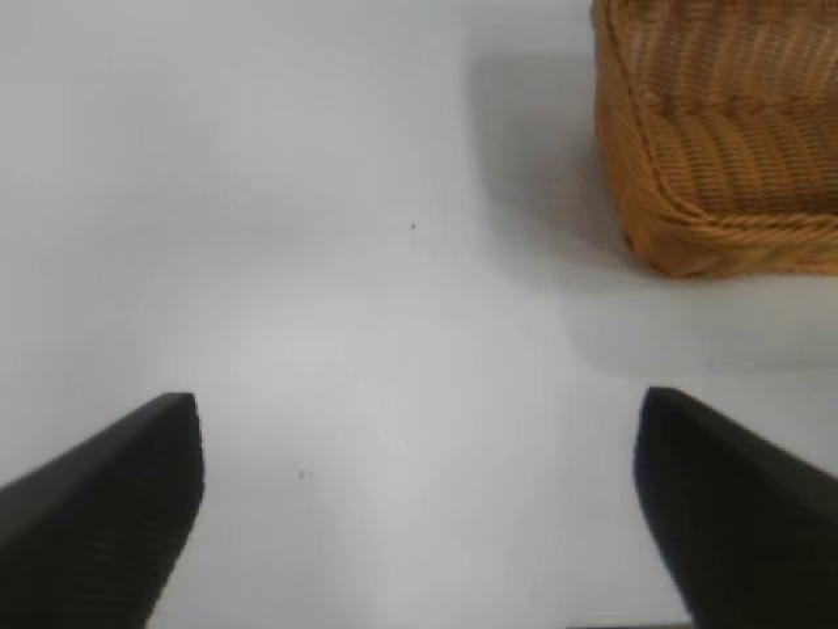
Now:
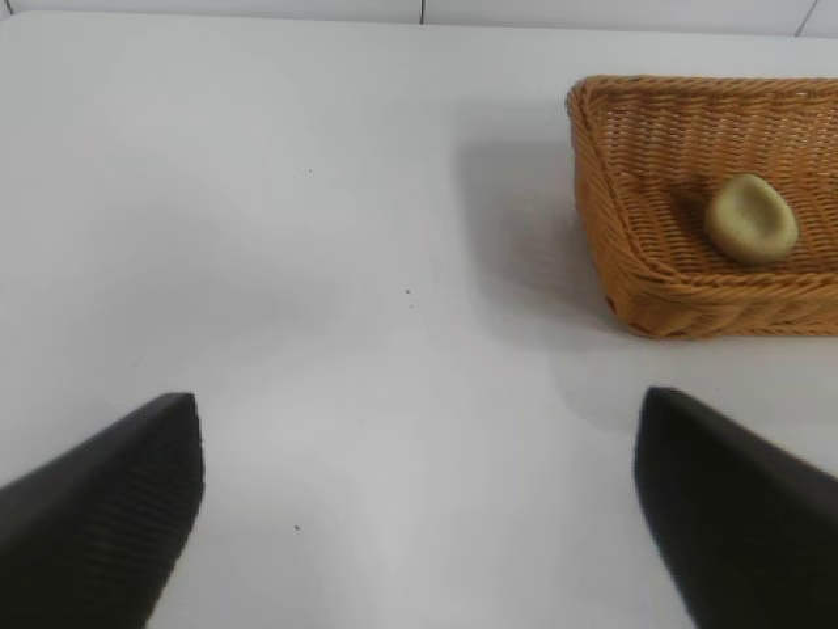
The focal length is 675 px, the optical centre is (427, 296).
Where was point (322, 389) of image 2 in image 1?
[321, 330]
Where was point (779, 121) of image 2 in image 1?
[823, 33]
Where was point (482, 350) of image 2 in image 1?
[490, 289]
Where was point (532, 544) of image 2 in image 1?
[537, 494]
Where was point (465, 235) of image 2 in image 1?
[474, 161]
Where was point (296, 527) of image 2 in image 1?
[299, 473]
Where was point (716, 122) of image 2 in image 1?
[755, 35]
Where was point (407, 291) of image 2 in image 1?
[411, 224]
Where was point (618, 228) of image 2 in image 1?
[642, 162]
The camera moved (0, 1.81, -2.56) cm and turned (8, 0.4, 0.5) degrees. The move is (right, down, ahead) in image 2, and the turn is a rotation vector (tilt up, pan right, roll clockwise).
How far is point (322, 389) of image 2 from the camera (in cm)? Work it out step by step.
Same point in image 1: (321, 330)
Lens distortion: small
With the camera's turn undone = (321, 330) rotated by (-8, -0.4, -0.5) degrees = (315, 427)
Parallax in y = 427 - 389 = 38 px
Pixels from centre = 427 - 296 = 131 px
Depth = (focal length · move down - pixels from centre · move ahead) / parallax = (675 · 1.81 - 131 · (-2.56)) / 38 = (1221.75 - (-335.36)) / 38 = 1557.11 / 38 = 41.0 cm
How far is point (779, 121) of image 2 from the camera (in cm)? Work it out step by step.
Same point in image 1: (823, 33)
Lens distortion: small
With the camera's turn undone = (823, 33) rotated by (-8, -0.4, -0.5) degrees = (798, 134)
Parallax in x = 798 - 779 = 19 px
Pixels from centre = 798 - 427 = 371 px
Depth = (focal length · move right - pixels from centre · move ahead) / parallax = (675 · 0 - 371 · (-2.56)) / 19 = (0 - (-949.76)) / 19 = 949.76 / 19 = 50.0 cm
